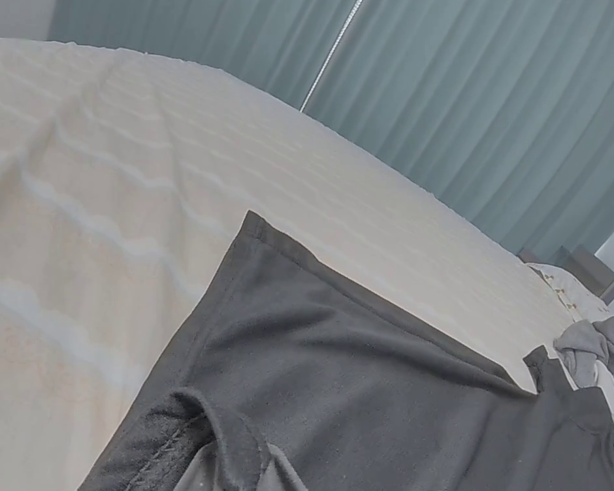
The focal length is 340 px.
(1) Please compare the spot at pixel (474,154) and the spot at pixel (190,233) and say which is nearer to the camera.
Solution: the spot at pixel (190,233)
(2) How far does the camera sit from the spot at pixel (349,424)? Measure in meters.
Solution: 0.16 m
(3) Is it the case that the spot at pixel (360,151) is closer to the camera than the spot at pixel (458,179)? Yes or no?
Solution: yes
(4) How far into the scene is the spot at pixel (462,55), counting from the camera? Measure in meters.
Solution: 1.38 m
(5) Tell me the distance from the viewpoint to the spot at pixel (478,116). Measure in meters.
Solution: 1.47 m
(6) I'm wondering how far the spot at pixel (360,151) is from the spot at pixel (458,179). Measure in meters.
Solution: 0.66 m
